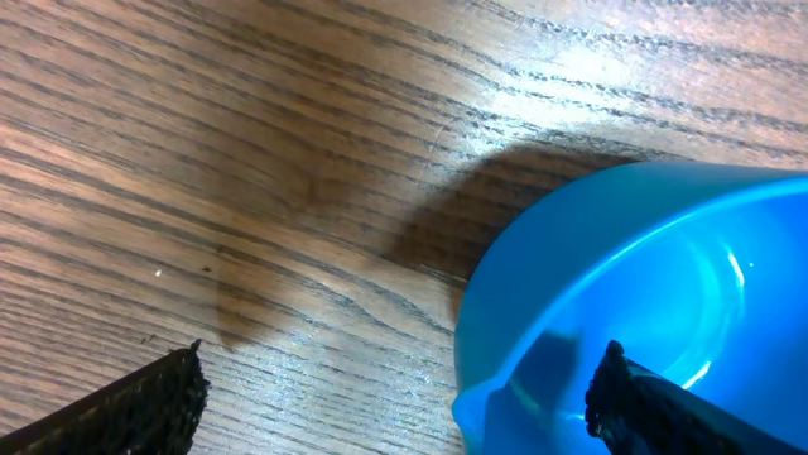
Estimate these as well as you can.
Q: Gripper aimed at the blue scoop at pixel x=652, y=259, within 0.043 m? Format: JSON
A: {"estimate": false}
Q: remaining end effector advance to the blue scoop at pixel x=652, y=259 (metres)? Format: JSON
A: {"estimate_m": 0.014}
